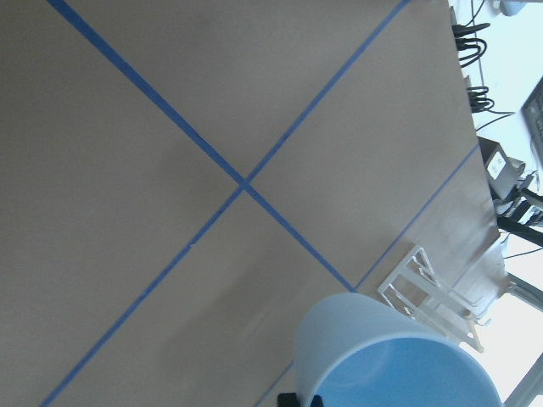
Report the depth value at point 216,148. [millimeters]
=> 464 millimeters
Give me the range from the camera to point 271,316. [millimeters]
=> 663 millimeters
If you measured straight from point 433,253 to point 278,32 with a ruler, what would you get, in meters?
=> 0.672 meters
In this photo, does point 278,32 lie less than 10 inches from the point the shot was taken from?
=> No
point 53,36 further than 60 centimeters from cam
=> No
